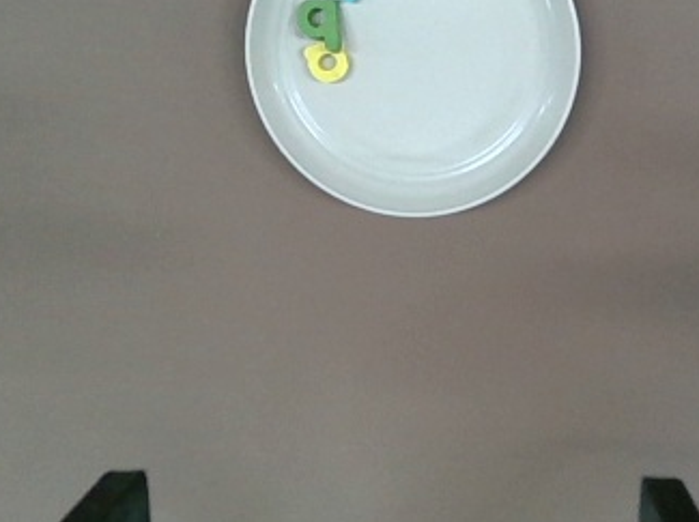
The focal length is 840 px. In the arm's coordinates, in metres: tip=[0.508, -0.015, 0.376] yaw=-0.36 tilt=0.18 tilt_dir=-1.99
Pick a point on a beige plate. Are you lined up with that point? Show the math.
Beige plate: at (474, 84)
Spot straight below the gripper: (439, 112)
Gap right in the picture ~ 0.022 m
Gap up in the picture ~ 0.018 m
Picture right, in the arm's axes = (cos(yaw), sin(yaw)) = (cos(-0.36), sin(-0.36)) = (0.936, -0.352)
Picture up, in the arm's axes = (-sin(yaw), cos(yaw)) = (0.352, 0.936)
Move = gap right * picture right + gap up * picture up = 0.022 * (0.936, -0.352) + 0.018 * (0.352, 0.936) = (0.027, 0.009) m
New position = tip + move = (0.508, -0.015) + (0.027, 0.009) = (0.535, -0.006) m
Length of the move = sqrt(0.027**2 + 0.009**2) = 0.028 m
Lined up (within 0.02 m)? 0.028 >= 0.02, so no
